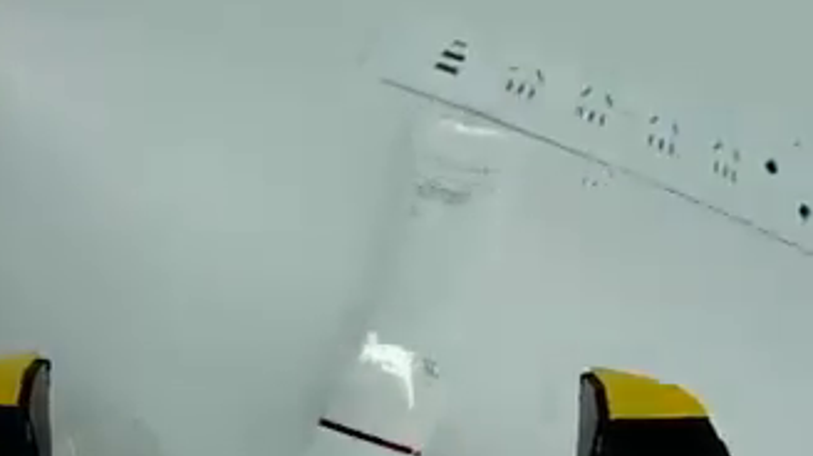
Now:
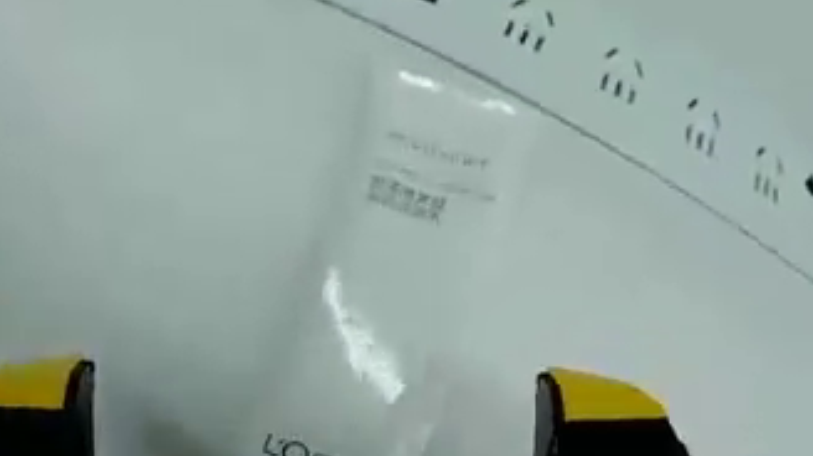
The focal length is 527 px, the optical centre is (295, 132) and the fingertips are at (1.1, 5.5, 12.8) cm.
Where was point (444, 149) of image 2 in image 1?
[473, 186]
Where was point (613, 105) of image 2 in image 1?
[594, 130]
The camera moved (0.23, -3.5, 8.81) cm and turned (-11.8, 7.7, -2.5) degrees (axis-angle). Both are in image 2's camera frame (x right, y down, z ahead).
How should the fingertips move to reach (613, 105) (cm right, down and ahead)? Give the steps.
In image 1: (594, 130)
Lens distortion: large, but it has little effect on this depth
Corrected for the turn = (594, 130) rotated by (11.8, -7.7, 2.5) degrees = (513, 34)
Parallax in x = 513 - 613 = -100 px
Pixels from centre = 513 - 295 = 218 px
Depth = (focal length * move right - pixels from centre * move ahead) / parallax = (527 * 0.23 - 218 * 8.81) / (-100) = (121.21 - 1920.58) / (-100) = -1799.37 / (-100) = 18.0 cm
Right of the camera ~ 12.5 cm
Down from the camera ~ -1.1 cm
Offset = (right, down, depth) - fingertips = (12.5, -1.1, 18.0) - (1.1, 5.5, 12.8) = (11.4, -6.6, 5.2) cm
If I closed now, would that point be between the fingertips? no
